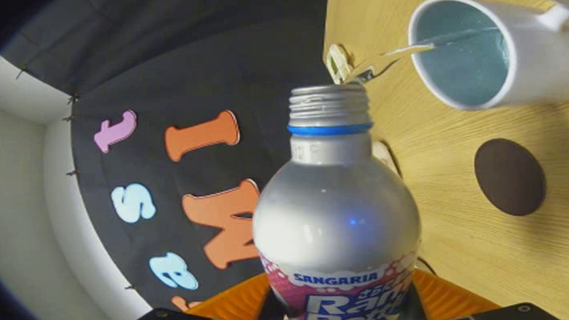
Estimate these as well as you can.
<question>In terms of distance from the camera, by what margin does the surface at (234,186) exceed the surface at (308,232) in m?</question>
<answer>0.668 m</answer>
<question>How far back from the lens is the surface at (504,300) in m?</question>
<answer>0.148 m</answer>
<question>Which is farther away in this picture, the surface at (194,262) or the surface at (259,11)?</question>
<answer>The surface at (194,262)</answer>
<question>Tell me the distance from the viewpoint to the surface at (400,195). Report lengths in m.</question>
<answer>0.084 m</answer>
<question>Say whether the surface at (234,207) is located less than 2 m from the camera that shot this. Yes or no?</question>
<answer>Yes</answer>
